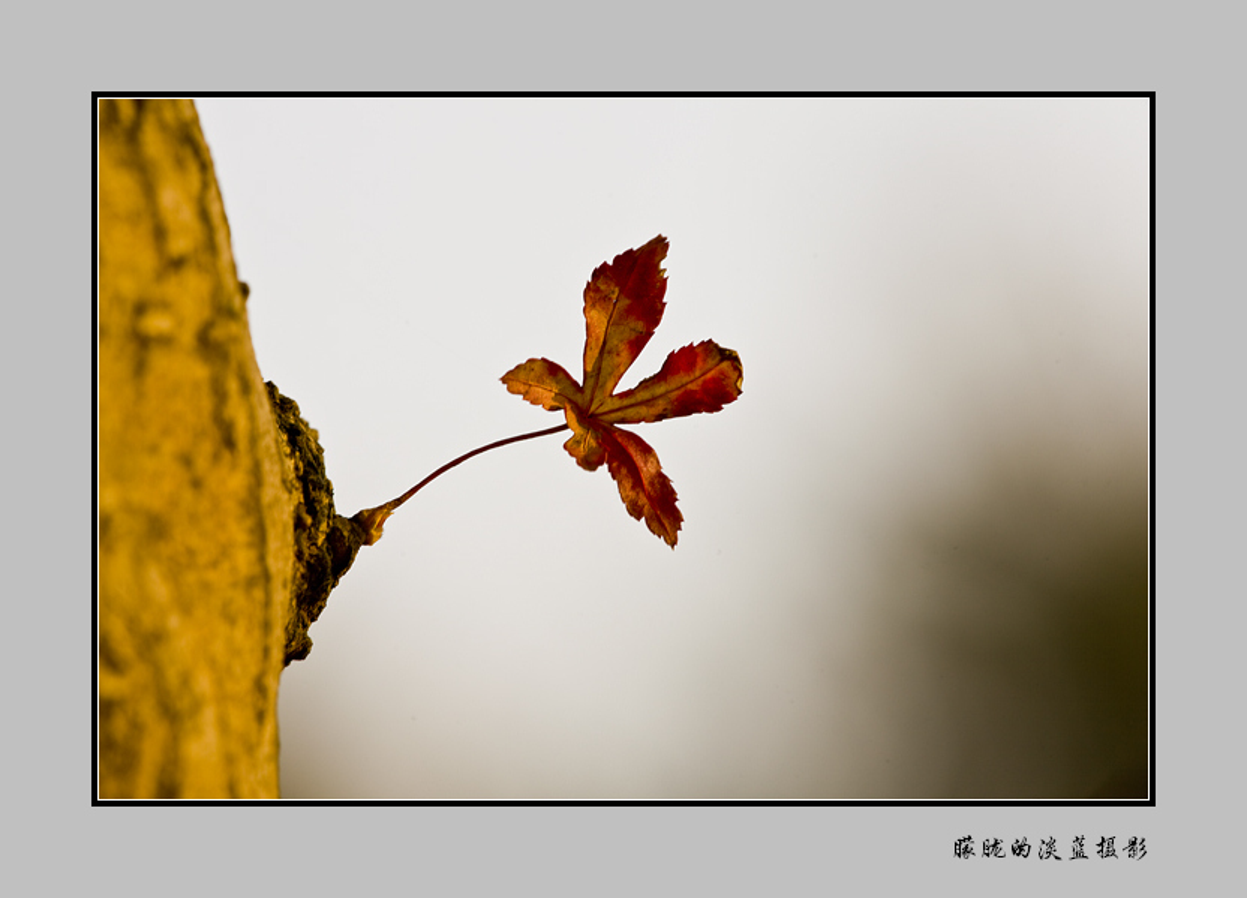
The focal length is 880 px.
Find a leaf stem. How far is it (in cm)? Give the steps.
Position in the image: (393, 505)
Opposite edges: (358, 523), (565, 425)
Size in pixels = sqrt((565 - 358)^2 + (523 - 425)^2) = 229 px
Actual size ≈ 3.6 cm
Depth = focal length * actual size / size in pixels = 880 * 3.6 / 229 = 13.8 cm
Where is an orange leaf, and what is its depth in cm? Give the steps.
Position in the image: (646, 402)
Opposite edges: (625, 252), (655, 534)
Size in pixels = sqrt((655 - 625)^2 + (534 - 252)^2) = 284 px
Actual size ≈ 4.5 cm
Depth = focal length * actual size / size in pixels = 880 * 4.5 / 284 = 13.9 cm
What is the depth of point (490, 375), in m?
0.161
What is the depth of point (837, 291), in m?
0.168
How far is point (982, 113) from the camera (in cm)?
16.3
